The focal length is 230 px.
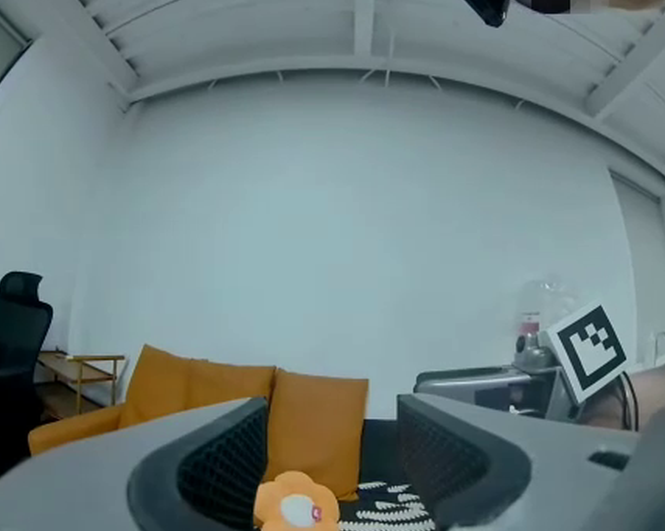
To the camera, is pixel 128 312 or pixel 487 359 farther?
pixel 128 312

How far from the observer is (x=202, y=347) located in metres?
1.02

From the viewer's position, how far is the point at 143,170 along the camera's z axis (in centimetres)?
133.4

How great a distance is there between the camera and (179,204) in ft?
4.06

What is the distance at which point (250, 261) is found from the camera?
1.12 metres

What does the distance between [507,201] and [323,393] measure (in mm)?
1382

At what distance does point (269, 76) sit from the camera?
4.826 ft

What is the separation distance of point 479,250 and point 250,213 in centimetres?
118.4

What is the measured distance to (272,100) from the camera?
1397mm

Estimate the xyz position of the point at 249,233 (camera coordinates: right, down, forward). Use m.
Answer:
(-0.422, -0.166, 1.159)

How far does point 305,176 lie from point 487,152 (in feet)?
3.61

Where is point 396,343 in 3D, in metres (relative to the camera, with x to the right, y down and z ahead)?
(0.289, 0.348, 0.991)

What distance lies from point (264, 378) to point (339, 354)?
33.9cm

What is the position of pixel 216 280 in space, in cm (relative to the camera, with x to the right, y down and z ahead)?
(-58.0, 6.9, 110.7)

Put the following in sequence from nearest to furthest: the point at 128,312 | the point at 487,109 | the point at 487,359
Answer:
1. the point at 487,359
2. the point at 128,312
3. the point at 487,109

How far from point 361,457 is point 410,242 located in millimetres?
967

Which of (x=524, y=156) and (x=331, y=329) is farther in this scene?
(x=524, y=156)

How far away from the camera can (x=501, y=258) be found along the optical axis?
106.3cm

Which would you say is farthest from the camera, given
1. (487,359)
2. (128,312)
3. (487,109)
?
(487,109)

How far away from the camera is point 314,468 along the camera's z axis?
0.68 meters

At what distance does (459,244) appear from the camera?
109.1 cm

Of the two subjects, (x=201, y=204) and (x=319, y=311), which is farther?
(x=201, y=204)

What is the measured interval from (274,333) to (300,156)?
3.144ft
